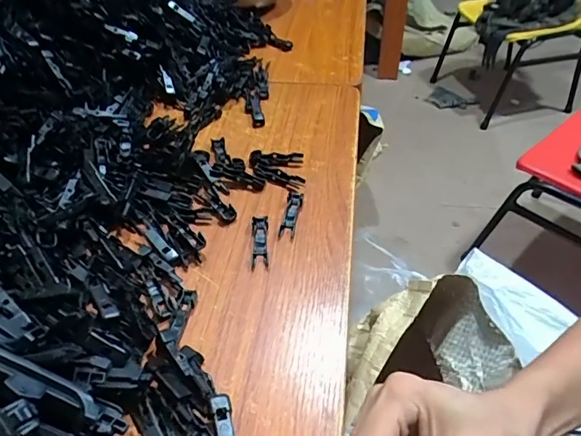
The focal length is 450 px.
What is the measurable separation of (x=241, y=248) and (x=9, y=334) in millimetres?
181

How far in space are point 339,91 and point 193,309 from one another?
35.6 cm

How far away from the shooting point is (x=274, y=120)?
1.710 feet

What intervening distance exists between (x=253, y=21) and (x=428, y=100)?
4.427 ft

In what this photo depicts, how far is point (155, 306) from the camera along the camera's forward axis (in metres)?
0.340

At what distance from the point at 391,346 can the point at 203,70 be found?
41.0 cm

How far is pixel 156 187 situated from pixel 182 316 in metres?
0.141

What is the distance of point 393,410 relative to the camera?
21.4cm

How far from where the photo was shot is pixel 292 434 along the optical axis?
27.3 centimetres

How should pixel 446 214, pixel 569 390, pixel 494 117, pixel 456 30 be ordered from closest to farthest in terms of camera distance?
1. pixel 569 390
2. pixel 446 214
3. pixel 494 117
4. pixel 456 30

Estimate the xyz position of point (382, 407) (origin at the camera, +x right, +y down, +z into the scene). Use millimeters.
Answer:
(44, 90, 216)

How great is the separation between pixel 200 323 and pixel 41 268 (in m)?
0.124

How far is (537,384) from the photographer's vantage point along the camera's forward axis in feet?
0.861

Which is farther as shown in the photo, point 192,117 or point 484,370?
point 192,117

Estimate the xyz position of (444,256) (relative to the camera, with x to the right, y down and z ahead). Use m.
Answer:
(0.433, 0.109, 1.268)

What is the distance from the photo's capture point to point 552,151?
1029 mm

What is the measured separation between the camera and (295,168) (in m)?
0.457

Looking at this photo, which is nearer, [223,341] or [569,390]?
[569,390]

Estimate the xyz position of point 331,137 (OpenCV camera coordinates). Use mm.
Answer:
(46, -90, 506)

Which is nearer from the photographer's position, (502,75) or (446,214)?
(446,214)

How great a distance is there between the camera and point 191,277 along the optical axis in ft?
1.193

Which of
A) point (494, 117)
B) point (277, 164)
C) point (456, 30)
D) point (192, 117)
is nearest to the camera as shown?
point (277, 164)

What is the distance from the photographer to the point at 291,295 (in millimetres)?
349
